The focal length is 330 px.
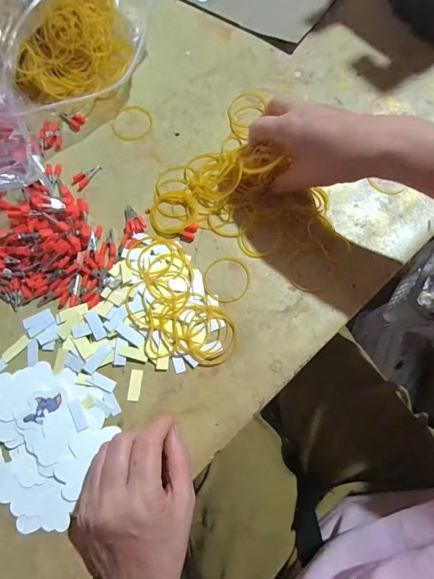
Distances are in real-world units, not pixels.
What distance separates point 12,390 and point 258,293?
0.252 meters

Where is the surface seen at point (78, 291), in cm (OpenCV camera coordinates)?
(-14.2, 0.2, 33.6)

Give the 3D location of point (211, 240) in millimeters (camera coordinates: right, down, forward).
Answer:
(-6, -53, 358)

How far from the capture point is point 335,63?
42.0cm

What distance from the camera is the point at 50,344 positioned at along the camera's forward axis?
0.324 m

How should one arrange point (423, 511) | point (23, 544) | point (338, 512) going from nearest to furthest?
point (23, 544) → point (423, 511) → point (338, 512)

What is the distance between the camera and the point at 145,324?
0.324 metres

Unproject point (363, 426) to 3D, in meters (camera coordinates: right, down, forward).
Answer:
(0.179, 0.168, 0.402)

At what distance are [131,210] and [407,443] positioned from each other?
0.422 meters

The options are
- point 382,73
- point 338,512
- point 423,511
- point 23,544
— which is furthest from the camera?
point 382,73

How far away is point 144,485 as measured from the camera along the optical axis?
241 millimetres

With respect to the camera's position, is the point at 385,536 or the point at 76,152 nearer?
the point at 385,536

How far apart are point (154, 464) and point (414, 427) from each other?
0.331m

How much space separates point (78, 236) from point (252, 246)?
0.184m

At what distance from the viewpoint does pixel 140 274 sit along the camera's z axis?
333 mm

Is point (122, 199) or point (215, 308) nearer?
point (215, 308)

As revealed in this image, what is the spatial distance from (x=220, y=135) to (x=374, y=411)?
386 millimetres

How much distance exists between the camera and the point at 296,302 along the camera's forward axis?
1.111ft

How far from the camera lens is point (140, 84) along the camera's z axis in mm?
410

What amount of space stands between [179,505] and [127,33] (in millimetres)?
541

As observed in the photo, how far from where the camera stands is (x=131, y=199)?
370 millimetres

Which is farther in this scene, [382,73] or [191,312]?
[382,73]

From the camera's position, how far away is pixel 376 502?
0.364 m
